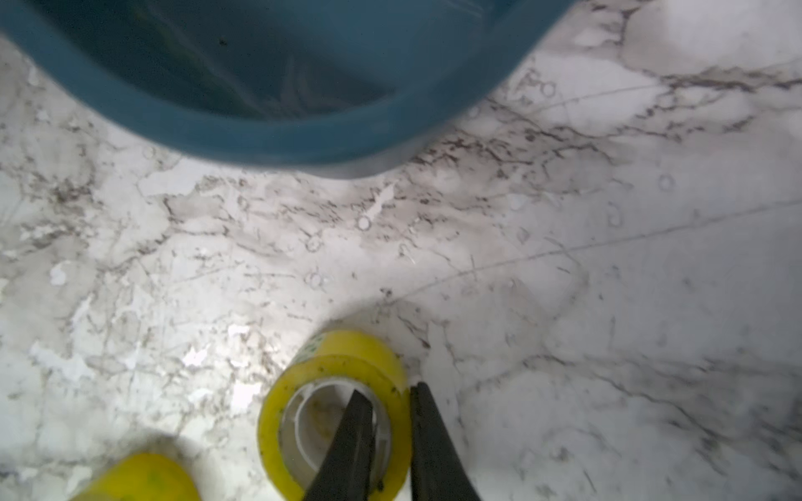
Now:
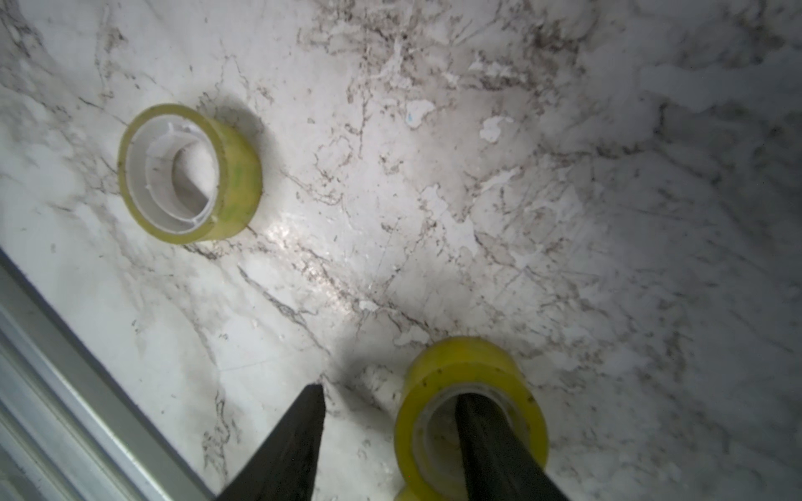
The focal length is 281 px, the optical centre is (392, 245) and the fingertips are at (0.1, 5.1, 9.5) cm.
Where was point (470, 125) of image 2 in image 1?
[41, 280]
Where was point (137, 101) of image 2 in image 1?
out of view
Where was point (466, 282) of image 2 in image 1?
[97, 404]
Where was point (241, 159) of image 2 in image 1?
out of view
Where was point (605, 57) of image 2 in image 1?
[111, 187]
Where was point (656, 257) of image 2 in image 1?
[220, 305]
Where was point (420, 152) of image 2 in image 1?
[12, 320]
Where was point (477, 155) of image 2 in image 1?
[57, 300]
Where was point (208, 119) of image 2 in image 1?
out of view
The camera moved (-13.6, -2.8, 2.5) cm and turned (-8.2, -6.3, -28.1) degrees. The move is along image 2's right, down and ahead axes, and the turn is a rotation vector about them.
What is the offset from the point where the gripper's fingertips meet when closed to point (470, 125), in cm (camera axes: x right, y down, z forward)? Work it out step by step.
Same point in image 1: (41, 280)
Lens distortion: small
With the camera's turn undone = (41, 280) rotated by (8.2, 6.3, 28.1) degrees = (132, 92)
Shift in x = 132 - 470 = -338 px
Pixels from centre = 132 - 392 = -260 px
Depth = (focal length * move right - pixels from centre * move ahead) / shift = (281 * (-13.6) - (-260) * 2.5) / (-338) = (-3821.6 - (-650)) / (-338) = -3171.6 / (-338) = 9.4 cm
Right of the camera ~ 2.6 cm
Down from the camera ~ -3.7 cm
From the fingertips = (right, down, depth) - fingertips = (2.6, -3.7, 9.4) - (0.1, 5.1, 9.5) = (2.5, -8.8, -0.1) cm
If I closed now, would that point be between the fingertips? no
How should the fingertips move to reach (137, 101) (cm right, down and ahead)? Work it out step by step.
Same point in image 1: out of view, so can't triangulate
Depth ~ 11.2 cm
Right of the camera ~ -10.2 cm
Down from the camera ~ -5.3 cm
From the fingertips = (right, down, depth) - fingertips = (-10.2, -5.3, 11.2) - (0.1, 5.1, 9.5) = (-10.3, -10.4, 1.7) cm
If I closed now, would that point be between the fingertips? no
